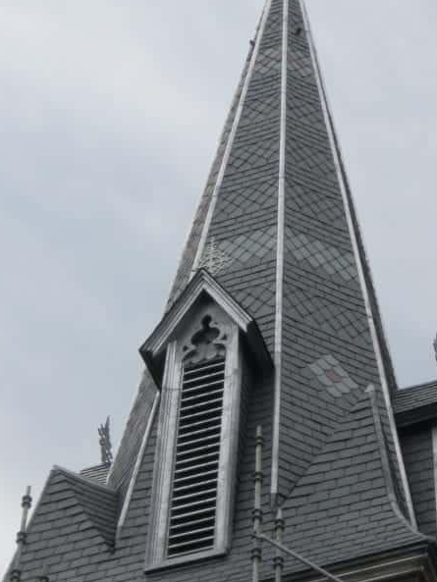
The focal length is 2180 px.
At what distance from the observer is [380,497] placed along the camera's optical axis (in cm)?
2479

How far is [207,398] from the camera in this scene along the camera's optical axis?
90.4 feet

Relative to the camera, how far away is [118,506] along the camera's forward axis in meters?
26.9

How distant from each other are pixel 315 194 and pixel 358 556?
1005 cm

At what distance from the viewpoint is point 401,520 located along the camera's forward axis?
79.0 feet

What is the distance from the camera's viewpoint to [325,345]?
2875 cm

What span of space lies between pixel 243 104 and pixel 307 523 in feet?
40.3

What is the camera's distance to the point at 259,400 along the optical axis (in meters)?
27.3

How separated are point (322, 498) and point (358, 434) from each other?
136 cm

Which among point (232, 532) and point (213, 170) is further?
point (213, 170)

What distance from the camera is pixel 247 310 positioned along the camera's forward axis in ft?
94.8

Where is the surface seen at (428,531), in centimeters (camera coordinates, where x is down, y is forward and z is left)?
(289, 2616, -252)

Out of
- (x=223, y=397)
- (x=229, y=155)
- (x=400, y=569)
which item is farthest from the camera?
(x=229, y=155)

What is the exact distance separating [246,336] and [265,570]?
4977mm

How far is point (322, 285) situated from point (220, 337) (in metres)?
2.47

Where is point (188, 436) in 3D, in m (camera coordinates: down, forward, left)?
(1.80, 27.09, 0.38)

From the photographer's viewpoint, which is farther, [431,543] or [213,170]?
[213,170]

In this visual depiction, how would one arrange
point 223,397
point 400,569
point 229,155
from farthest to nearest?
1. point 229,155
2. point 223,397
3. point 400,569

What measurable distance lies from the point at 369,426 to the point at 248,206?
640cm

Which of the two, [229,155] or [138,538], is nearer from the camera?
[138,538]

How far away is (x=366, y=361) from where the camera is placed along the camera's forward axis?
28.7m

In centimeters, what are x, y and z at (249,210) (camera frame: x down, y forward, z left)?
(-117, 3167, -46)

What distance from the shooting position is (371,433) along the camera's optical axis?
2610 cm
